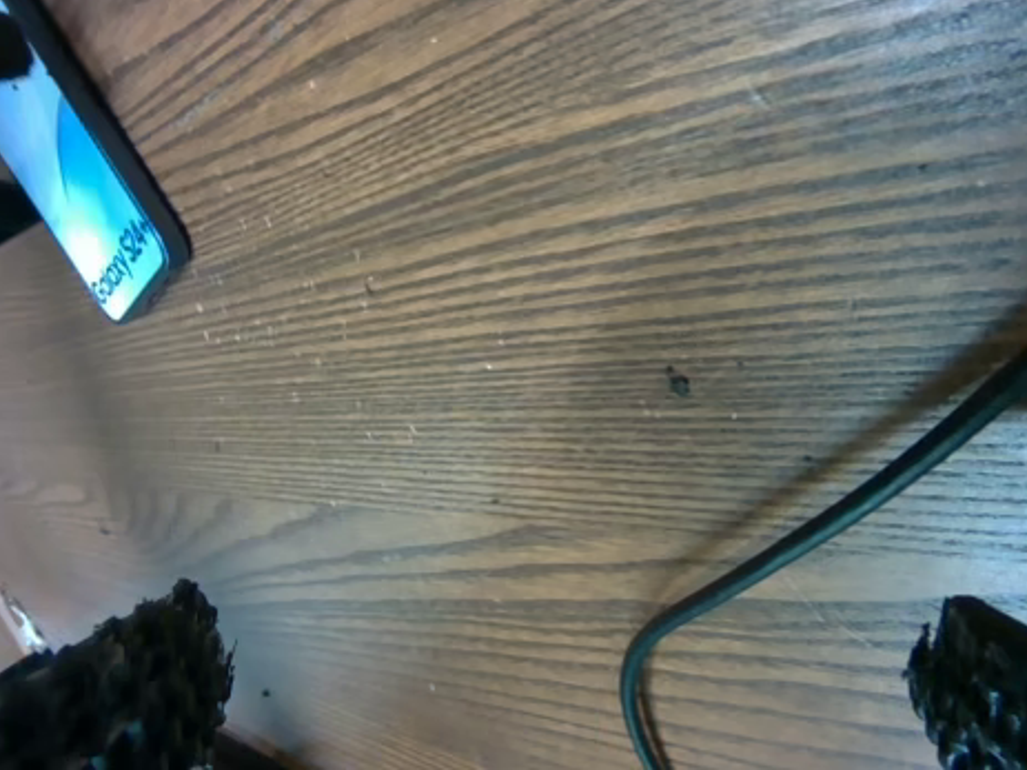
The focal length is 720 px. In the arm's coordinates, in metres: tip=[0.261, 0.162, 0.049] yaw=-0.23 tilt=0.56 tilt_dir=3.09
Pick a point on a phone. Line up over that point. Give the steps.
Phone: pixel (45, 116)
Where the gripper would land: (751, 416)
Error right in the image ≈ -0.235 m
Error up in the image ≈ 0.034 m
Image right, in the arm's axes = (cos(yaw), sin(yaw)) = (cos(-0.23), sin(-0.23)) = (0.974, -0.228)
Image up, in the arm's axes = (-sin(yaw), cos(yaw)) = (0.228, 0.974)
Move = error right × image right + error up × image up = -0.235 × (0.974, -0.228) + 0.034 × (0.228, 0.974) = (-0.221, 0.087) m
Target = tip + move = (0.261, 0.162) + (-0.221, 0.087) = (0.040, 0.249) m
Distance to move = √((-0.221)² + 0.087²) = 0.238 m
Already lined up (within 0.02 m)? 0.238 ≥ 0.02, so no
